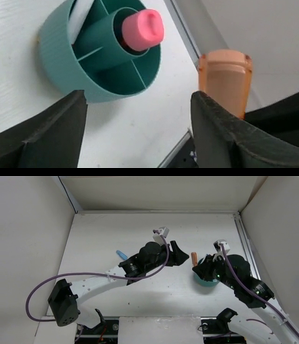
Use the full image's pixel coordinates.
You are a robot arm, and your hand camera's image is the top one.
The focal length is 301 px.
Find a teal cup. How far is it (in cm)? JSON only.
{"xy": [67, 47], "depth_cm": 32.5}
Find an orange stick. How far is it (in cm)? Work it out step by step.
Position in the image: (225, 78)
Opposite edges: (198, 78), (250, 86)
Span in pixels = √((250 - 198)² + (86 - 78)²) = 53 px
True span ≈ 2.7 cm
Distance from the camera = focal length × true span / span in pixels = 301 × 2.7 / 53 = 15.3 cm
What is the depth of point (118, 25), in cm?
35.6
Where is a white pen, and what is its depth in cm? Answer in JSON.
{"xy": [85, 1], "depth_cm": 34.9}
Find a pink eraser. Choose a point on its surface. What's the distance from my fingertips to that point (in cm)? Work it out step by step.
Where the fingertips would meet: at (137, 96), depth ≈ 14.9 cm
Pink eraser: at (144, 27), depth ≈ 32.8 cm
Ahead = object depth - fingertip depth = 32.8 - 14.9 = 17.9 cm
Right of the fingertips ≈ 0.1 cm
Down from the fingertips ≈ -5.5 cm
Distance = √(ahead² + right² + down²) = √(17.9² + 0.1² + (-5.5)²) = 18.7 cm
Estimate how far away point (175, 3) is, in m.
0.671
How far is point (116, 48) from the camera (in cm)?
34.4
